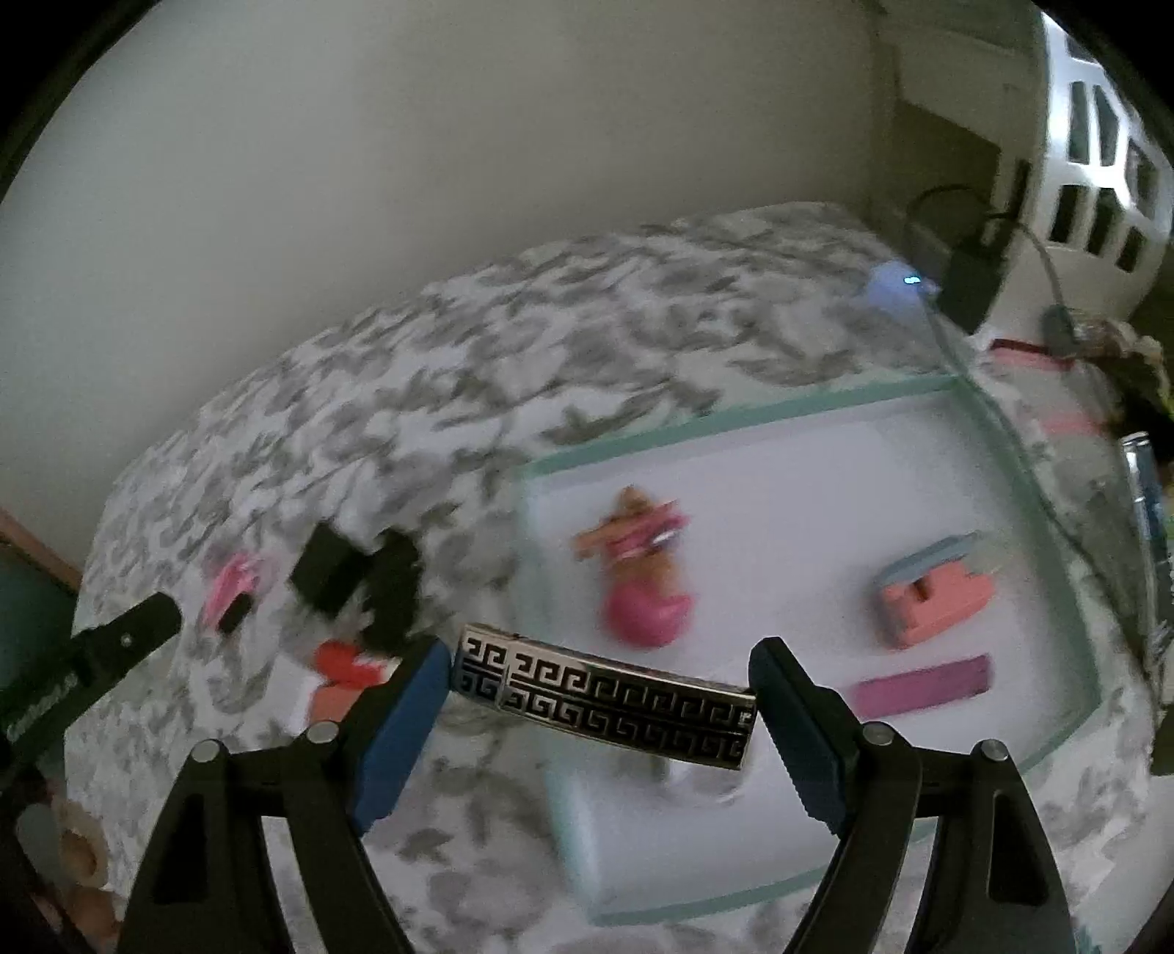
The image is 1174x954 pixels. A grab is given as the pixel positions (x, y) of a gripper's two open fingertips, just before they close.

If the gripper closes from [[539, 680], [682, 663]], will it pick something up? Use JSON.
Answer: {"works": false, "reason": "slips"}

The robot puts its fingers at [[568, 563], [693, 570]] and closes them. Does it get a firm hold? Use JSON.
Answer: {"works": true}

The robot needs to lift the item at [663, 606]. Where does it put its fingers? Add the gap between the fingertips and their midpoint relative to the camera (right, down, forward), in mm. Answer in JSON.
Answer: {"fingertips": [[561, 573], [696, 569]], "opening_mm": 68, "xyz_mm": [16, 27, 223]}

